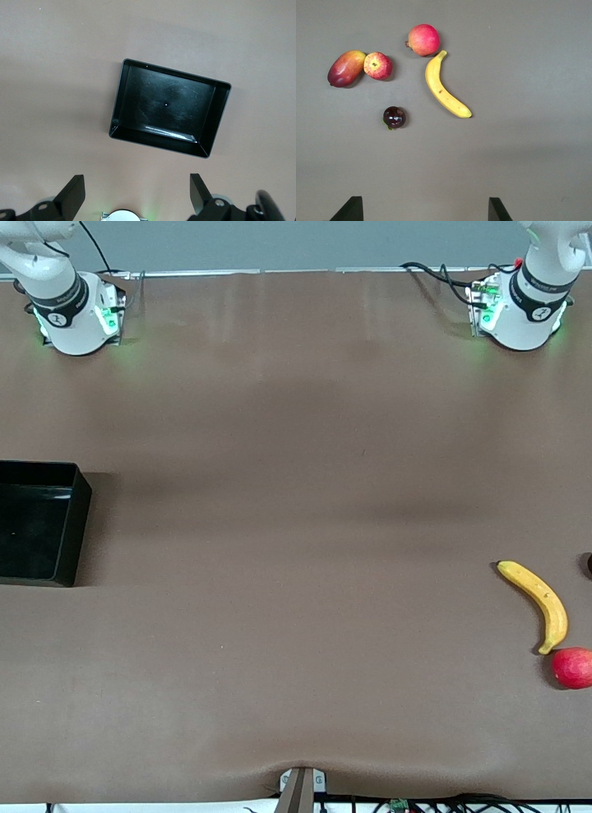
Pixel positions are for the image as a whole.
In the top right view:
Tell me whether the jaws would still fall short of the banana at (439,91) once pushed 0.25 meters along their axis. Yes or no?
yes
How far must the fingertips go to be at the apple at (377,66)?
roughly 45.0 centimeters
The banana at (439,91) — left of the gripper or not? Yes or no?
no
